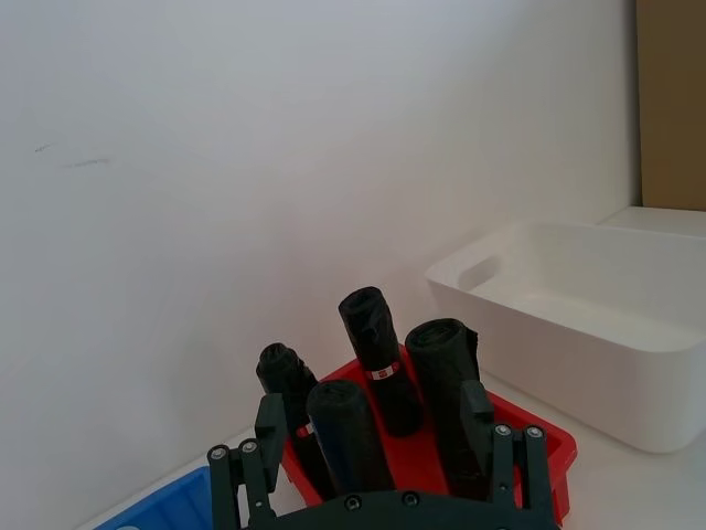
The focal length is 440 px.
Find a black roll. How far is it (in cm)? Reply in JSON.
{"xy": [366, 315], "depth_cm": 39.2}
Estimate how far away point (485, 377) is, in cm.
50.4
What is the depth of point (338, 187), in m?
0.544
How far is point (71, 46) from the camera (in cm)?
38.9
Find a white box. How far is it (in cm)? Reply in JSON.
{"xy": [587, 314], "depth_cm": 54.7}
